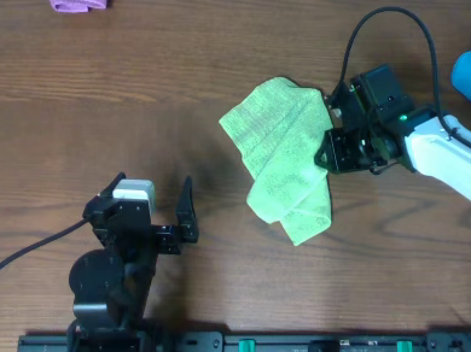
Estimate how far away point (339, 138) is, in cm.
80.7
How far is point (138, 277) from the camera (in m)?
0.66
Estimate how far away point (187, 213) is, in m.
0.70
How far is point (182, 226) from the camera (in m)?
0.71
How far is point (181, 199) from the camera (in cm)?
72.0
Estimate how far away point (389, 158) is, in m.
0.68
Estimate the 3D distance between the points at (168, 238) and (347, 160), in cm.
27.3
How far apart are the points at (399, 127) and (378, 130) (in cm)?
9.6
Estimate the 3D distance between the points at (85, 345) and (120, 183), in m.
0.22
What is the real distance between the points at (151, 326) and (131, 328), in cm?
8.2
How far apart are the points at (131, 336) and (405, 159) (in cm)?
38.0
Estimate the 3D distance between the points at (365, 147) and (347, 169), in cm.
4.6
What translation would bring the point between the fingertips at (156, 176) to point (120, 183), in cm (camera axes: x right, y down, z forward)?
-4.8, 1.0, -0.6
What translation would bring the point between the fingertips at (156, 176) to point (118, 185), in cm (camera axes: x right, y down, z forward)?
-4.6, 1.0, -1.7
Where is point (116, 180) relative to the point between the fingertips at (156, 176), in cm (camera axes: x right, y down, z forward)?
-4.8, 0.3, -2.2
